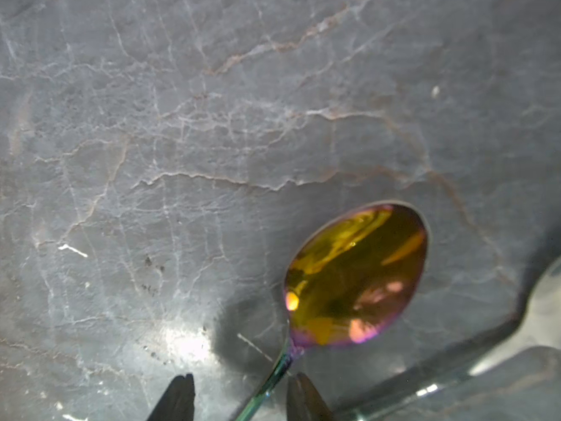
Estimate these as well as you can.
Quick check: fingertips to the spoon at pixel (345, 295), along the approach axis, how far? 0.7 centimetres
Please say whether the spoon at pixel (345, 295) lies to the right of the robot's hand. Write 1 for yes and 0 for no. 1
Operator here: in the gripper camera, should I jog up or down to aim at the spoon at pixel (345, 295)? up
